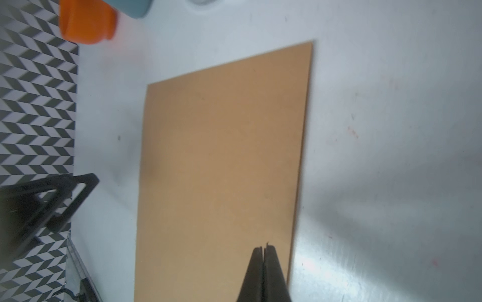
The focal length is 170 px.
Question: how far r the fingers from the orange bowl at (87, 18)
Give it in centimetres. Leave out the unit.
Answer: 40.2

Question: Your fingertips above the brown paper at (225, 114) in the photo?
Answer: no

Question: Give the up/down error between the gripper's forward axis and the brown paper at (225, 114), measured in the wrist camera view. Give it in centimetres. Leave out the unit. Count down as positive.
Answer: -4.9

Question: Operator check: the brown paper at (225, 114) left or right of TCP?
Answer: left

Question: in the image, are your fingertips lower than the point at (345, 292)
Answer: no

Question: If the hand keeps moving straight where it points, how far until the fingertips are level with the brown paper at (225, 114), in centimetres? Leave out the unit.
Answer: 10.0

